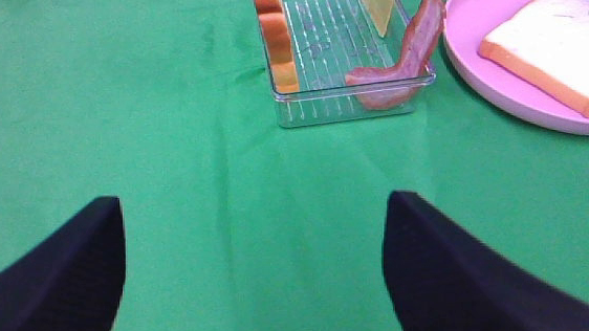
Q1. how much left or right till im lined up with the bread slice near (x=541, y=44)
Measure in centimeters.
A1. Right 25.8 centimeters

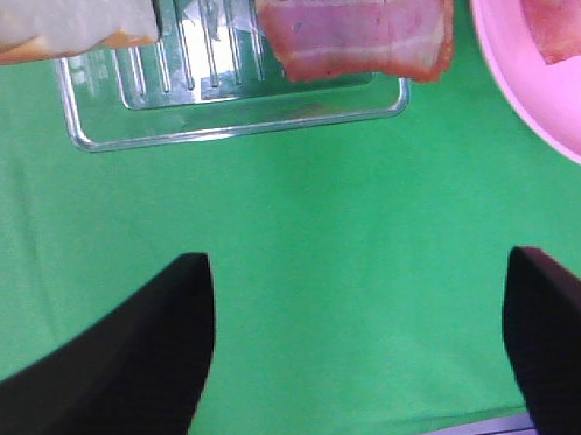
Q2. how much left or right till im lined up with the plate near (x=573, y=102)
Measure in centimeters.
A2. Right 10.8 centimeters

